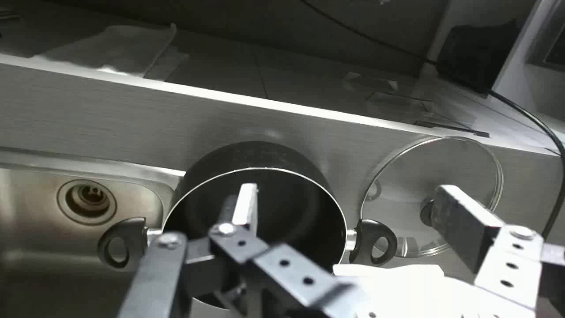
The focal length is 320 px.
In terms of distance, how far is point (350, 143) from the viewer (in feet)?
1.621

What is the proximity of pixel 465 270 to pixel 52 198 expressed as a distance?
2.863 feet

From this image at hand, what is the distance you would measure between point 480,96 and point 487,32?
12.04 inches

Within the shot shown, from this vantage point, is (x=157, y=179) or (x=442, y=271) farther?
(x=442, y=271)

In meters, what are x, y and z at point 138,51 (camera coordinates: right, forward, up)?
(-0.284, 0.632, 0.212)

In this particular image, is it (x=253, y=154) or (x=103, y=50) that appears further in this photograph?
(x=103, y=50)

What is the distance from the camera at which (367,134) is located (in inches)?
19.29

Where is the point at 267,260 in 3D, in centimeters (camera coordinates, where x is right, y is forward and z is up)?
(-0.5, 9.3, -2.9)

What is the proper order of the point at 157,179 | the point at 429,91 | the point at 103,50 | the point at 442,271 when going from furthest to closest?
1. the point at 429,91
2. the point at 442,271
3. the point at 103,50
4. the point at 157,179

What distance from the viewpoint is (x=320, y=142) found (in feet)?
1.600

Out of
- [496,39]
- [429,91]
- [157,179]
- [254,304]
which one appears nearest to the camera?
[254,304]

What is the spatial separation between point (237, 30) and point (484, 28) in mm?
770

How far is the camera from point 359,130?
0.484 m

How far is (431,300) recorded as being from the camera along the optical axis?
8.7cm

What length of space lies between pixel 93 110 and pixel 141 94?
0.068 metres

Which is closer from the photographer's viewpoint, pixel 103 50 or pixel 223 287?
pixel 223 287

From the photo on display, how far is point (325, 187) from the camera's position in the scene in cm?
39.0

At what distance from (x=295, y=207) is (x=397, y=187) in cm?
17.7

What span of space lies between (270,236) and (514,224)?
1.504ft

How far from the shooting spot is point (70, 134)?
0.440 meters

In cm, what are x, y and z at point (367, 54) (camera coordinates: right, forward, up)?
(26.6, 103.2, 33.6)

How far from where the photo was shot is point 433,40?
3.410ft

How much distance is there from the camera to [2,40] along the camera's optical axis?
527mm
